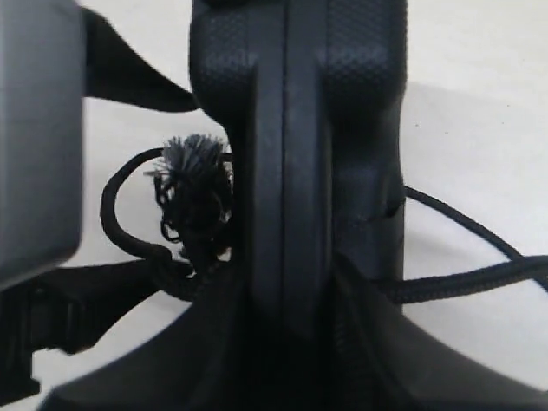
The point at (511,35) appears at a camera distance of 294mm.
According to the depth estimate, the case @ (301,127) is 101mm from the camera.
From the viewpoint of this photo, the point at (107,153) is 364mm away.
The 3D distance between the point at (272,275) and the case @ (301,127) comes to 36mm.
